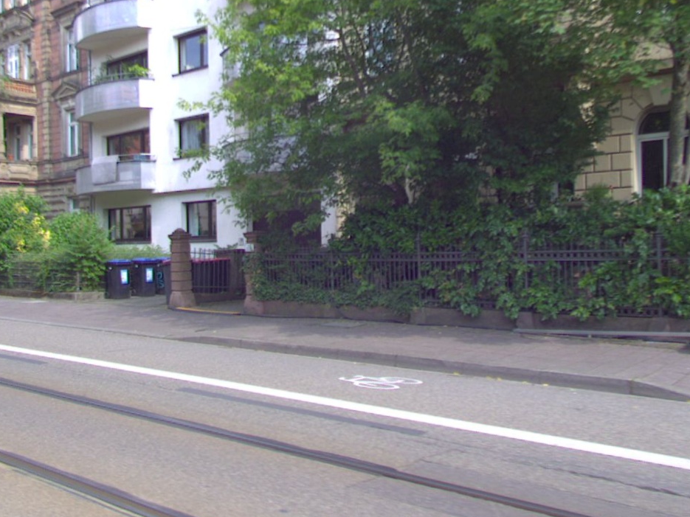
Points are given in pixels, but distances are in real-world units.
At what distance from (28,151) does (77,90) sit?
201 inches

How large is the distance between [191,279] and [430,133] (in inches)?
309

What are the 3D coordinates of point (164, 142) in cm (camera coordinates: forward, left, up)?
(2604, 643, 401)

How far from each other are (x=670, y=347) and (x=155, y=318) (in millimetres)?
10028

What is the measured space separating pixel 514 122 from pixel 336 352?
14.9 feet

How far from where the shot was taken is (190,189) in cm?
2515

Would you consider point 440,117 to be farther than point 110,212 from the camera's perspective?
No

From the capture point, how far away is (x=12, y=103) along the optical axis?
102 ft

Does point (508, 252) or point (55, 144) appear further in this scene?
point (55, 144)

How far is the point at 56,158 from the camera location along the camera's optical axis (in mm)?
31576

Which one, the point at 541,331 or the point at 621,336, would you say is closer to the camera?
the point at 621,336

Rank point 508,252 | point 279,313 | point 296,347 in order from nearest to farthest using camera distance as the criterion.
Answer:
point 296,347, point 508,252, point 279,313

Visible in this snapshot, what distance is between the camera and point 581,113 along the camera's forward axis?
11.2m

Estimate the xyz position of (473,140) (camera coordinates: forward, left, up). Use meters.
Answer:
(11.38, -1.98, 1.77)

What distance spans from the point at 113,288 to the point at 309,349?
11.2 m

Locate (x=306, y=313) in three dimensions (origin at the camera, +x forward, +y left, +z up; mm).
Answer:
(14305, 749, -1026)

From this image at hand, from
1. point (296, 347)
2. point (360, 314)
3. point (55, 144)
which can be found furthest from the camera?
point (55, 144)

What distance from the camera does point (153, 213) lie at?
104 ft

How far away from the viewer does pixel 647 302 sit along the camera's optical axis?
10.3m

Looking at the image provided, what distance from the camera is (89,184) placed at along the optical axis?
2742 centimetres

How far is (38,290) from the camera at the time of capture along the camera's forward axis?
21.6m

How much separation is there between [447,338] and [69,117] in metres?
25.1

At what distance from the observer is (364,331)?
1224 centimetres
